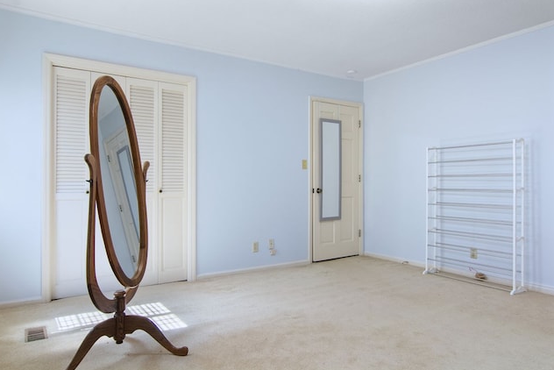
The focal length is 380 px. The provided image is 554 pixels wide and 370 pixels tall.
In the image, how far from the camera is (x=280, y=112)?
4.48 metres

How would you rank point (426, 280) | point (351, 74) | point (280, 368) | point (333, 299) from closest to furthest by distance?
point (280, 368) < point (333, 299) < point (426, 280) < point (351, 74)

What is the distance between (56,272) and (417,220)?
386 cm

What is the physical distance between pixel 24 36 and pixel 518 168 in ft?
15.0

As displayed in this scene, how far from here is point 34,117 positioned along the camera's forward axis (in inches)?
124

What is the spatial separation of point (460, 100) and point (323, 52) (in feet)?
5.21

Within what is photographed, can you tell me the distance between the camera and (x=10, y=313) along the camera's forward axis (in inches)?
115

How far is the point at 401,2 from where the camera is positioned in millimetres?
2942

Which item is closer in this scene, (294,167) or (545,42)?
(545,42)

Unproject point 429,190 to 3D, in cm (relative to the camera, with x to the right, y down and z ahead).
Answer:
(178, 7, 438)

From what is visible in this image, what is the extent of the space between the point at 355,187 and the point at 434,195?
1.10 m

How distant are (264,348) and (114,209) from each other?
1.23m

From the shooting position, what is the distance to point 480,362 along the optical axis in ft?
7.06

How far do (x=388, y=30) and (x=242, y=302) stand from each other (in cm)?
280

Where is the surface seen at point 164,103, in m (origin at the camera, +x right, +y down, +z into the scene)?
(-1.13, -0.82, 3.77)

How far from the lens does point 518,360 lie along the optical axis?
7.14 feet

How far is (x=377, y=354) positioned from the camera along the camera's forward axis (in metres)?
2.25

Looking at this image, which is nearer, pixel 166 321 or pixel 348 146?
pixel 166 321

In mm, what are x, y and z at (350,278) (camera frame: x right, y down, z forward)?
(782, 998, 4017)

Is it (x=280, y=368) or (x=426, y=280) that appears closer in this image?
(x=280, y=368)

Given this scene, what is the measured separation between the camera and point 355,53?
417cm

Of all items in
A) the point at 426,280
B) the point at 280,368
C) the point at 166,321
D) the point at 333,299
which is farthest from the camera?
the point at 426,280

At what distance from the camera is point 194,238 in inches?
153
